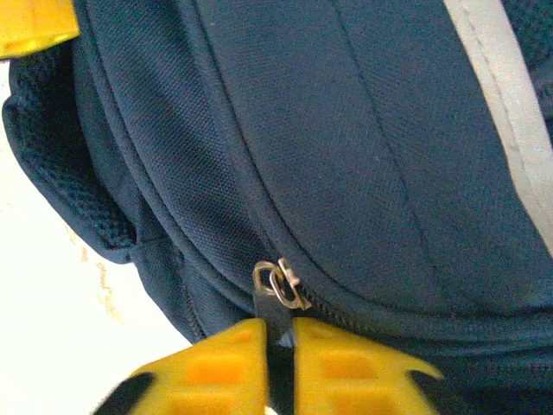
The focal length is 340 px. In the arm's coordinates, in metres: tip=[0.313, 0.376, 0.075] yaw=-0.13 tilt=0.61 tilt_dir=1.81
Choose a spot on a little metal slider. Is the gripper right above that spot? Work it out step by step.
Little metal slider: pixel (281, 285)
Spot straight below the gripper: (281, 335)
Offset right in the image ≈ 0.001 m
Offset up in the image ≈ 0.014 m
Image right, in the arm's axes = (cos(yaw), sin(yaw)) = (cos(-0.13), sin(-0.13)) = (0.992, -0.130)
Image up, in the arm's axes = (-sin(yaw), cos(yaw)) = (0.130, 0.992)
Move = offset right · image right + offset up · image up = 0.001 · (0.992, -0.130) + 0.014 · (0.130, 0.992) = (0.003, 0.014) m
New position = tip + move = (0.313, 0.376) + (0.003, 0.014) = (0.316, 0.390) m
Distance to move = √(0.003² + 0.014²) = 0.014 m
Lined up (within 0.02 m)? 0.014 < 0.02, so yes
